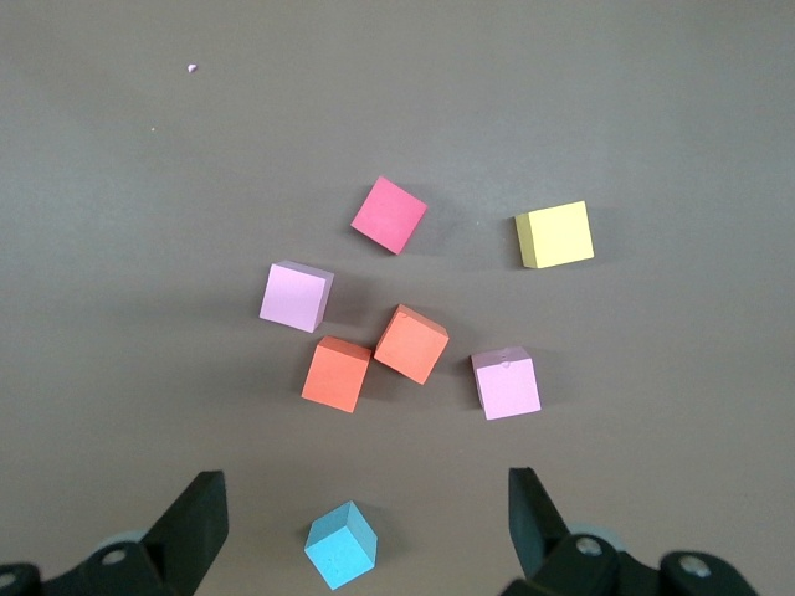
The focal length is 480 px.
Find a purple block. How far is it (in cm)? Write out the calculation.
Position in the image: (503, 371)
Edge pixels: (478, 388), (534, 377)
Apparent span = √((534 − 478)² + (388 − 377)²) = 57 px
True span ≈ 6.1 cm
Depth = focal length × true span ÷ apparent span = 480 × 6.1 ÷ 57 = 51.4 cm
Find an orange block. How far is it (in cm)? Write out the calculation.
Position in the image: (413, 342)
Edge pixels: (386, 330), (437, 358)
Apparent span = √((437 − 386)² + (358 − 330)²) = 58 px
True span ≈ 6.2 cm
Depth = focal length × true span ÷ apparent span = 480 × 6.2 ÷ 58 = 51.3 cm
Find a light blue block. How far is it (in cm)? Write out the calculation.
Position in the image: (340, 543)
Edge pixels: (322, 517), (360, 573)
Apparent span = √((360 − 322)² + (573 − 517)²) = 68 px
True span ≈ 7.9 cm
Depth = focal length × true span ÷ apparent span = 480 × 7.9 ÷ 68 = 55.8 cm
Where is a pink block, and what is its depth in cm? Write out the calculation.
Position in the image: (390, 214)
Edge pixels: (373, 240), (404, 192)
Apparent span = √((404 − 373)² + (240 − 192)²) = 57 px
True span ≈ 5.9 cm
Depth = focal length × true span ÷ apparent span = 480 × 5.9 ÷ 57 = 49.7 cm
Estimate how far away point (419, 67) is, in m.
0.529
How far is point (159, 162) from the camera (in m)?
0.552
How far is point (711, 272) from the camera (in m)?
0.548
